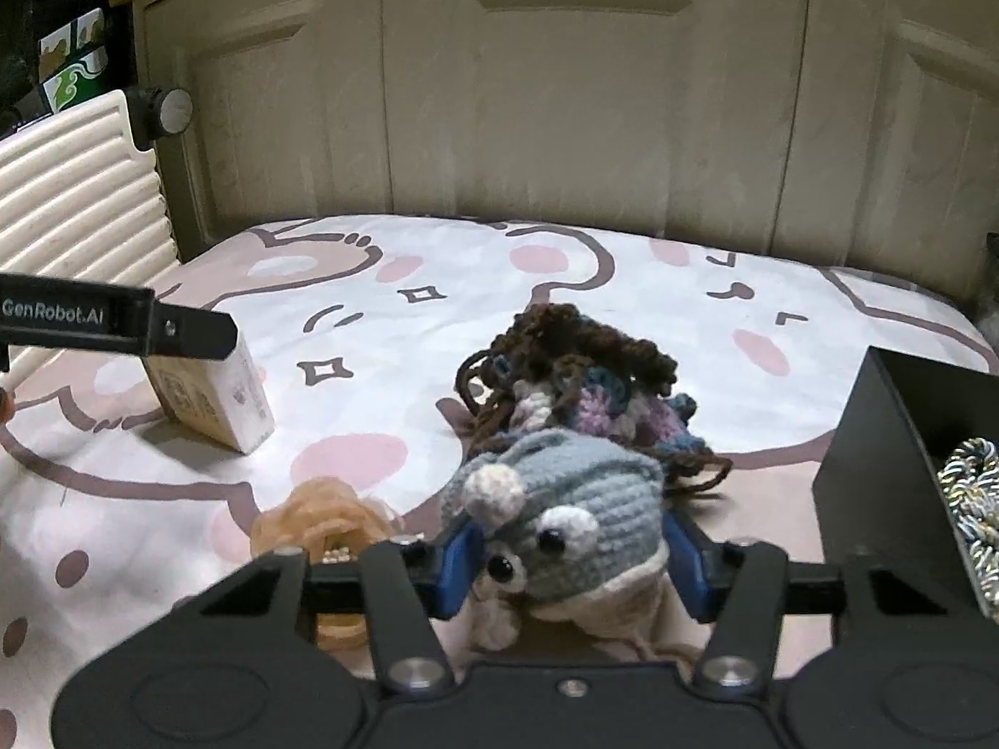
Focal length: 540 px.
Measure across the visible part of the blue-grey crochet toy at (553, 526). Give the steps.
Actual span ≈ 4.7 cm
Endpoints: (551, 429), (555, 621)
Apparent span = √((555 − 551)² + (621 − 429)²) = 192 px
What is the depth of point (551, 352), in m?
0.19
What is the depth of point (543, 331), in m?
0.19
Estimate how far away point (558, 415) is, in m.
0.17
